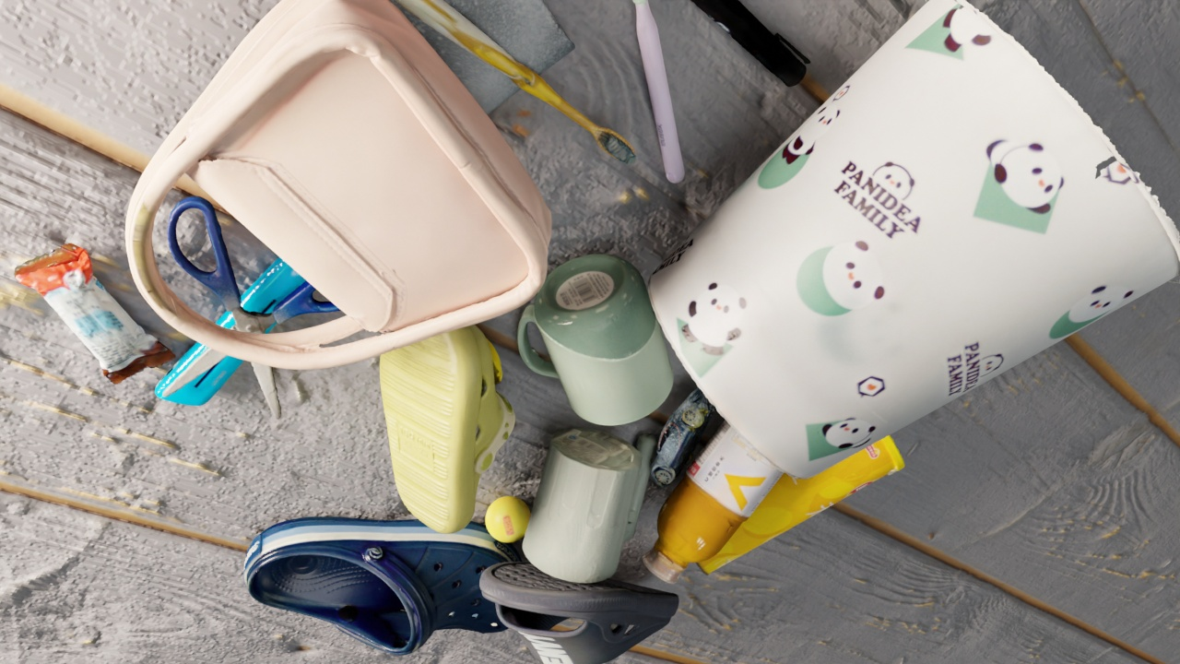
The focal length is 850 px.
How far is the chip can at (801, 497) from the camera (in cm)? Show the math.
Edge pixels: (698, 563), (900, 454)
Real span parallel to the image plane ~ 21.7 cm
Span in the image = sqrt((900 - 698)**2 + (563 - 454)**2) = 230 px
Distance = focal length * real span / span in the image = 850 * 21.7 / 230 = 80.2 cm
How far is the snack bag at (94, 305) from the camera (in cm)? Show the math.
Edge pixels: (42, 255), (146, 368)
Real span parallel to the image plane ~ 9.6 cm
Span in the image = sqrt((146 - 42)**2 + (368 - 255)**2) = 154 px
Distance = focal length * real span / span in the image = 850 * 9.6 / 154 = 53.0 cm
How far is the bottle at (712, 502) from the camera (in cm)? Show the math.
Edge pixels: (754, 449), (652, 574)
Real span parallel to the image plane ~ 14.2 cm
Span in the image = sqrt((754 - 652)**2 + (574 - 449)**2) = 161 px
Distance = focal length * real span / span in the image = 850 * 14.2 / 161 = 75.0 cm
